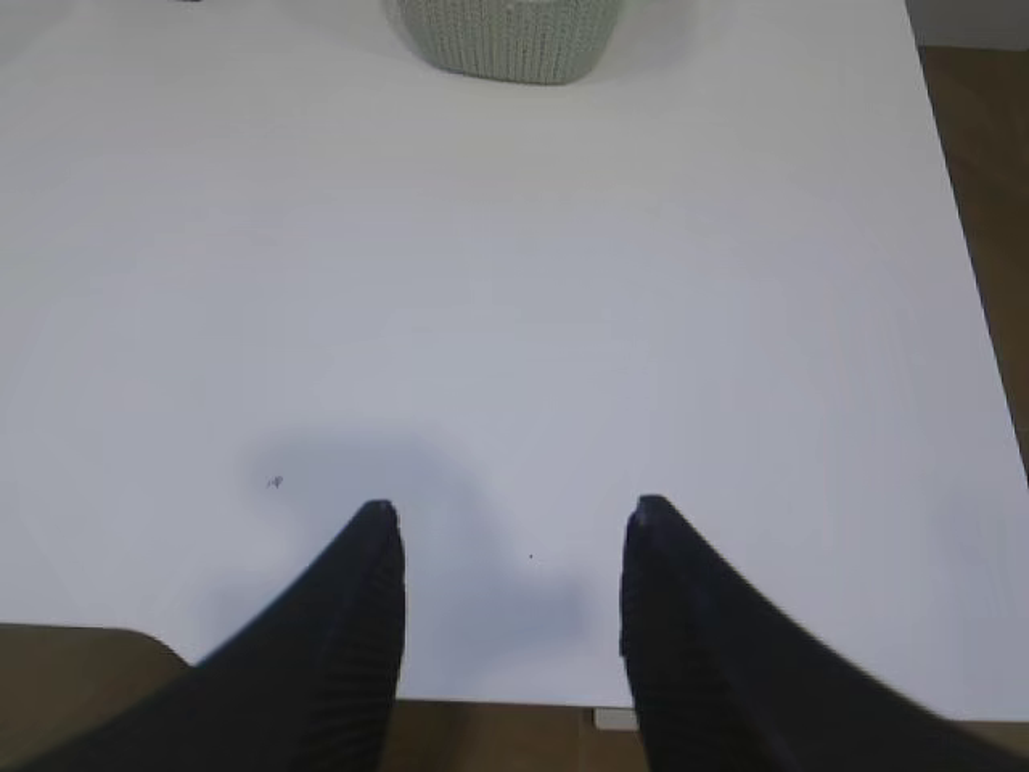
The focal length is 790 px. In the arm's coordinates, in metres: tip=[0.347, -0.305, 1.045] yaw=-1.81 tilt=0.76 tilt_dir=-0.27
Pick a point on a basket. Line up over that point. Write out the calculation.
Basket: pixel (507, 36)
Going straight down, the gripper lands at: (481, 593)
Offset right in the picture ≈ 0.014 m
Offset up in the picture ≈ 0.315 m
Picture right, in the arm's axes = (cos(yaw), sin(yaw)) = (cos(-1.81), sin(-1.81)) = (-0.237, -0.972)
Picture up, in the arm's axes = (-sin(yaw), cos(yaw)) = (0.972, -0.237)
Move = offset right · picture right + offset up · picture up = 0.014 · (-0.237, -0.972) + 0.315 · (0.972, -0.237) = (0.303, -0.088) m
New position = tip + move = (0.347, -0.305) + (0.303, -0.088) = (0.650, -0.393) m
Length of the move = √(0.303² + (-0.088)²) = 0.316 m
Lined up to begin with (within 0.02 m)? 0.316 ≥ 0.02, so no
